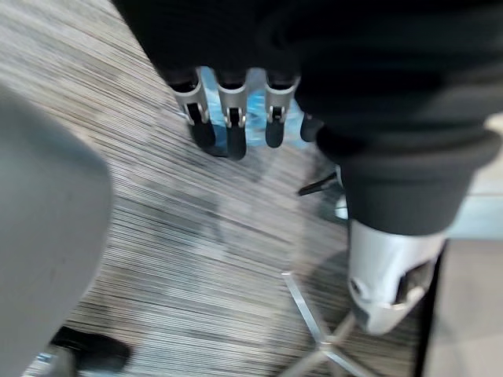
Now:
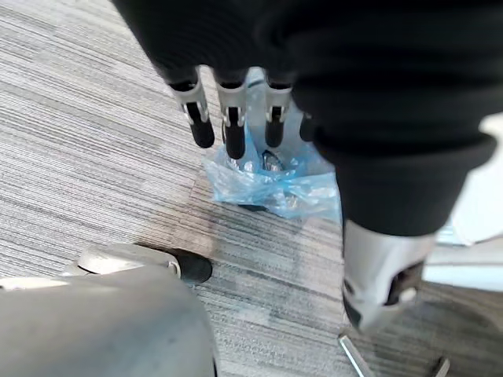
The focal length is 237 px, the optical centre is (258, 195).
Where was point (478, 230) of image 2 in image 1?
hidden
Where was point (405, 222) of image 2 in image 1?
on the gripper
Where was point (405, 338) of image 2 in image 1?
[338, 274]
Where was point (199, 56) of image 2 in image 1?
on the gripper
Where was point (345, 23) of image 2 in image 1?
on the gripper
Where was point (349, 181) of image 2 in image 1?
on the gripper
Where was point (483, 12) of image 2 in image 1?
on the gripper
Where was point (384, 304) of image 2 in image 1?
on the gripper
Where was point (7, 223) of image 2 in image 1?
out of view
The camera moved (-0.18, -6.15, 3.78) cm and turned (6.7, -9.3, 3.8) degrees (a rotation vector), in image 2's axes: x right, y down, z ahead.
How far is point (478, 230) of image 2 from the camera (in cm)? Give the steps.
Same point in image 1: hidden, so can't triangulate
Estimated depth: about 34.9 cm
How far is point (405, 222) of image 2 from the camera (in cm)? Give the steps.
Same point in image 1: it moves with the camera, so can't triangulate
Estimated depth: about 5.6 cm
